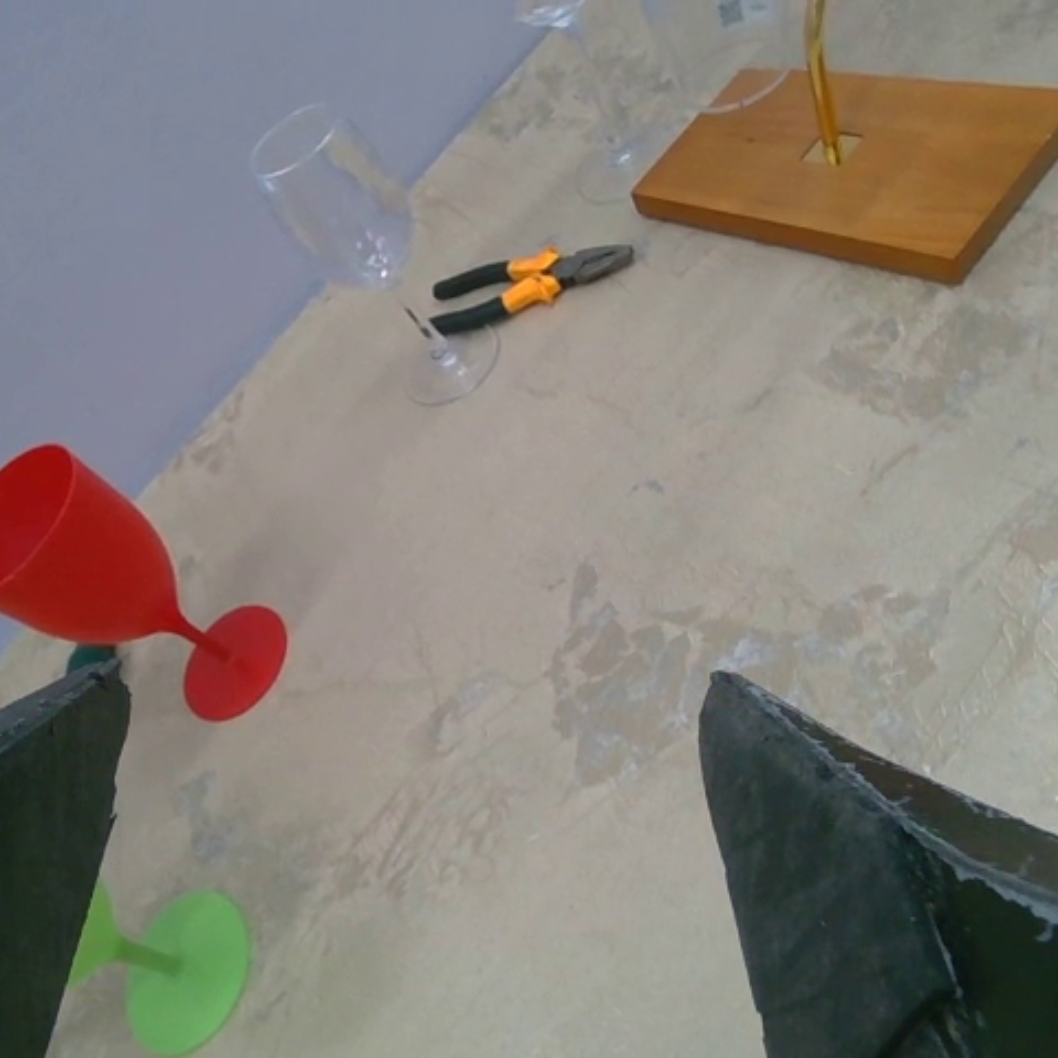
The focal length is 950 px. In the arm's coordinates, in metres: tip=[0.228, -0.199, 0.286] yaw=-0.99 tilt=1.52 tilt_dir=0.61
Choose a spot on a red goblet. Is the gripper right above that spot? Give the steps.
Red goblet: pixel (56, 556)
Going straight down, the gripper lands at: (785, 1022)
Offset right in the image ≈ -0.249 m
Offset up in the image ≈ 0.182 m
Image right, in the arm's axes = (cos(yaw), sin(yaw)) = (cos(-0.99), sin(-0.99)) = (0.549, -0.836)
Image up, in the arm's axes = (-sin(yaw), cos(yaw)) = (0.836, 0.549)
Move = offset right * image right + offset up * image up = -0.249 * (0.549, -0.836) + 0.182 * (0.836, 0.549) = (0.015, 0.308) m
New position = tip + move = (0.228, -0.199) + (0.015, 0.308) = (0.243, 0.109) m
Length of the move = sqrt(0.015^2 + 0.308^2) = 0.308 m
Lined up (within 0.02 m)? 0.308 >= 0.02, so no
